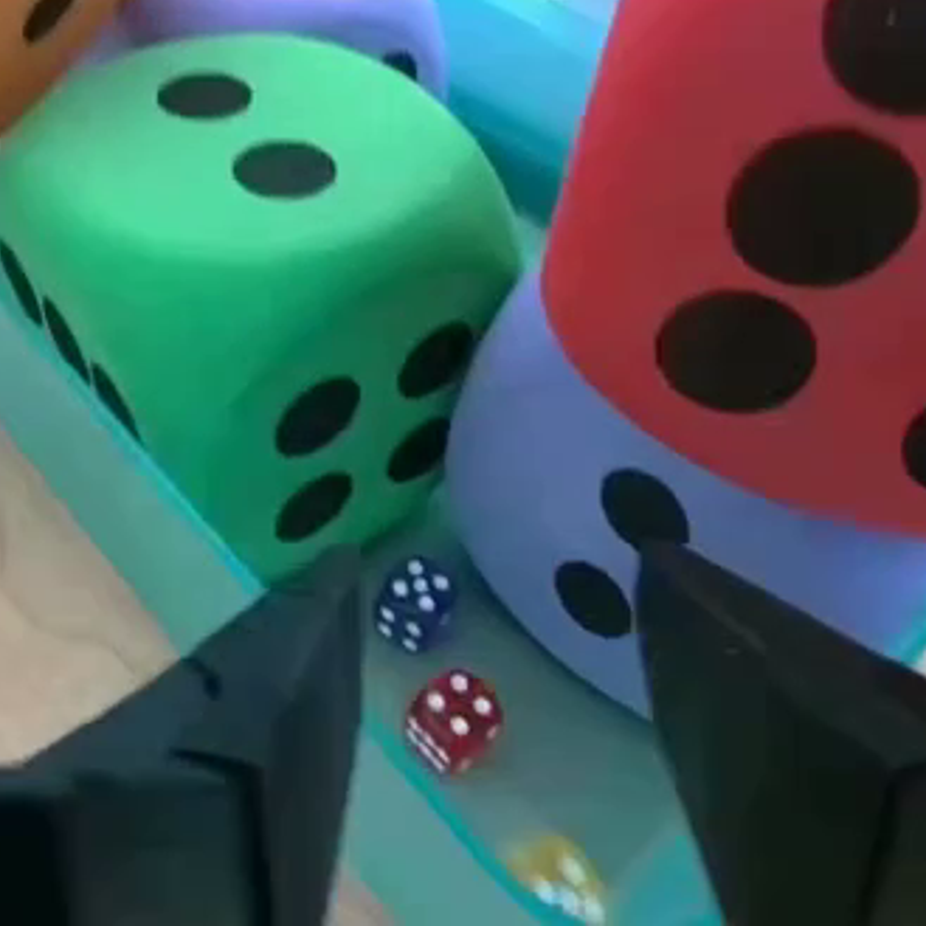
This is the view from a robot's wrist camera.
Determine whether the green die near <254, 268> is positioned to the right of the gripper in the frame.

no

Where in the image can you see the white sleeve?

I can't spot any white sleeve.

Question for the scene: gripper goes 20 mm ahead in its facing direction — is the light purple die near <589, 522> still beyond it?

yes

